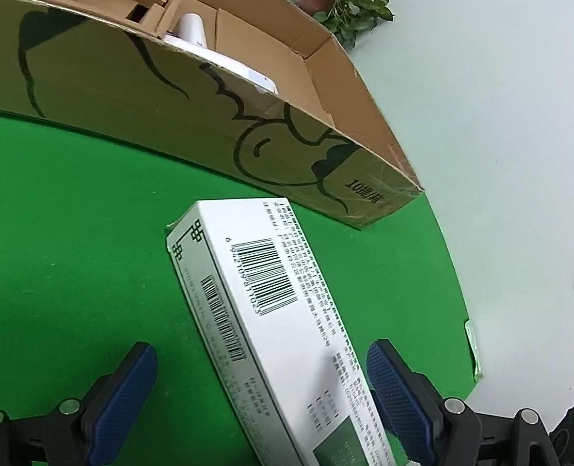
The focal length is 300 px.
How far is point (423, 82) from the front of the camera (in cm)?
74.2

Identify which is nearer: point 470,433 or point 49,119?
point 470,433

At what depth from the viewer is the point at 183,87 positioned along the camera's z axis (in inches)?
5.36

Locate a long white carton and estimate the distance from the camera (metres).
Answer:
[276,352], 0.122 metres

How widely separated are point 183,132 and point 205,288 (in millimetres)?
97

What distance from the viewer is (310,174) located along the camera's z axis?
8.75 inches

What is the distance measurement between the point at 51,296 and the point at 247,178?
0.155 metres

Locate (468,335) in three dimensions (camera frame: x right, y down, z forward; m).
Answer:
(0.405, 0.213, 0.534)

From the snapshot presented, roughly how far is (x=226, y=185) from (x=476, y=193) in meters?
0.665

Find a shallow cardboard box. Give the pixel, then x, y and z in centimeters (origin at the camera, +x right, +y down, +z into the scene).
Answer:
(164, 105), at (-6.6, -7.2, 14.3)

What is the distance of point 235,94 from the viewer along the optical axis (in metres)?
0.148

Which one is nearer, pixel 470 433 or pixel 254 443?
pixel 470 433

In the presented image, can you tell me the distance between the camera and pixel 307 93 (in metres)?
0.404

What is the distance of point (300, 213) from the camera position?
0.852 feet

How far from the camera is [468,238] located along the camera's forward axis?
0.629 meters

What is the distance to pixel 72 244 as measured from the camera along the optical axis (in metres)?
0.119

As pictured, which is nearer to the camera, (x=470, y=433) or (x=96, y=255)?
(x=470, y=433)

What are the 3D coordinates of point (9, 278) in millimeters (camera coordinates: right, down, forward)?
(-126, 18, 89)

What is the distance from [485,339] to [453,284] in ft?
0.560
